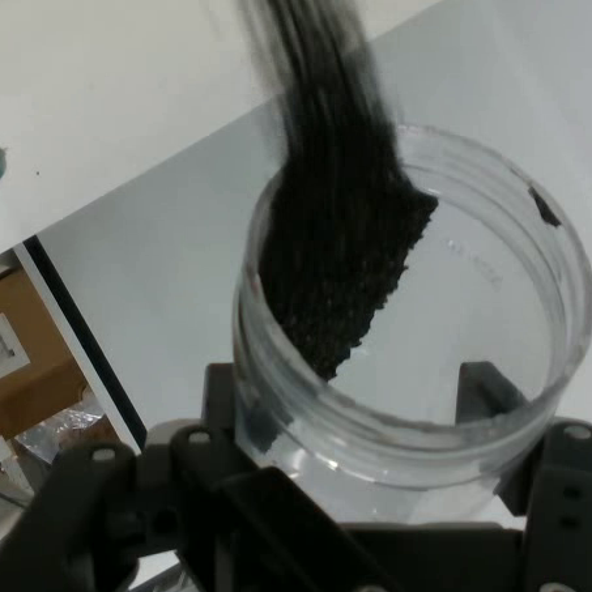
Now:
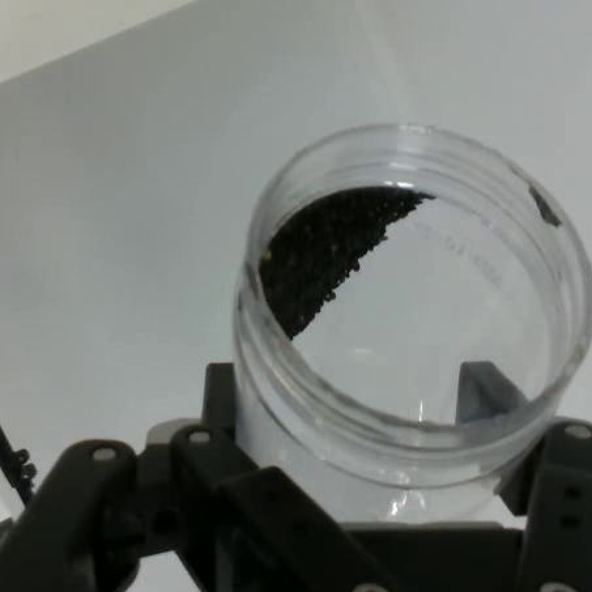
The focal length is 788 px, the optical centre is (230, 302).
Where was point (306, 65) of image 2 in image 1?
[446, 105]
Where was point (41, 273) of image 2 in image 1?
[201, 330]
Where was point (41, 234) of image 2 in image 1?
[199, 293]
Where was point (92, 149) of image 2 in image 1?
[241, 209]
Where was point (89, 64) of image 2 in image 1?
[234, 130]
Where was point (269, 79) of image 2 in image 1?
[410, 123]
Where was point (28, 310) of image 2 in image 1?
[191, 365]
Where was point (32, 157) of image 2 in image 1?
[187, 222]
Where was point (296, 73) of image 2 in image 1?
[436, 114]
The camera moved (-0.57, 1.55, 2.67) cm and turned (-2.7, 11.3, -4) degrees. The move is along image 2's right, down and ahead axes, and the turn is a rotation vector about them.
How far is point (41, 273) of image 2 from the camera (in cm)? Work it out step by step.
In image 1: (201, 330)
Lens distortion: small
With the camera's turn undone = (201, 330) rotated by (2.7, -11.3, 4) degrees = (42, 285)
Disparity in y = 285 - 273 = 12 px
Pixels from centre = 285 - 302 = -17 px
Depth = (focal length * move down - pixels from centre * move ahead) / disparity = (788 * 1.55 - (-17) * 2.67) / 12 = (1221.4 - (-45.39)) / 12 = 1266.79 / 12 = 105.6 cm
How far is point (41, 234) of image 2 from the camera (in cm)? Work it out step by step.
In image 1: (199, 293)
Lens distortion: small
With the camera's turn undone = (199, 293) rotated by (2.7, -11.3, 4) degrees = (42, 247)
Disparity in y = 247 - 234 = 13 px
Pixels from centre = 247 - 302 = -55 px
Depth = (focal length * move down - pixels from centre * move ahead) / disparity = (788 * 1.55 - (-55) * 2.67) / 13 = (1221.4 - (-146.85)) / 13 = 1368.25 / 13 = 105.2 cm
